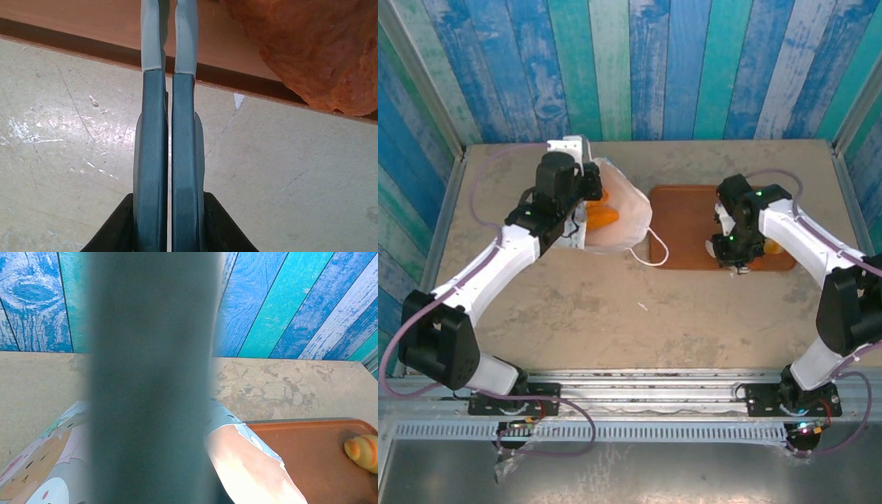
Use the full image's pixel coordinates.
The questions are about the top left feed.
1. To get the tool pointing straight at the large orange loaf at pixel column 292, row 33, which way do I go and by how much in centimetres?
right 5.2cm; up 5.4cm
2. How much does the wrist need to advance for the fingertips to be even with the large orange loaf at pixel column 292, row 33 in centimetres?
4.6cm
